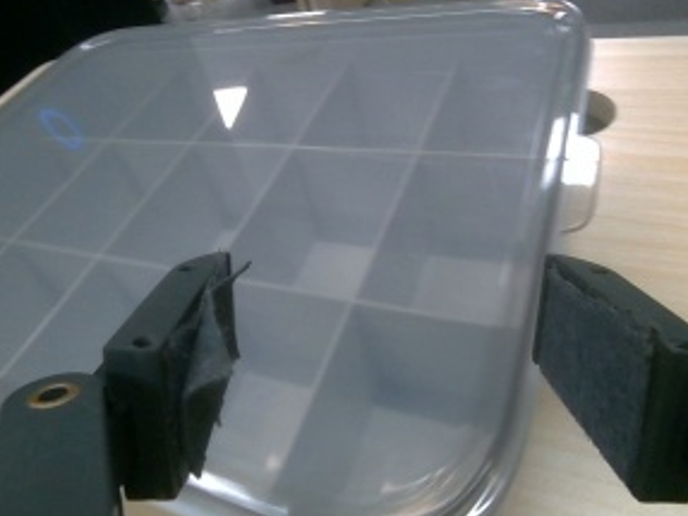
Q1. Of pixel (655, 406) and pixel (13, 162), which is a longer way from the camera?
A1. pixel (13, 162)

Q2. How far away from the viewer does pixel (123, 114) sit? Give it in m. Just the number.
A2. 0.277

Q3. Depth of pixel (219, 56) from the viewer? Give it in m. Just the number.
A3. 0.294

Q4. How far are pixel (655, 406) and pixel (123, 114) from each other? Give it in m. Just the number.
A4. 0.280

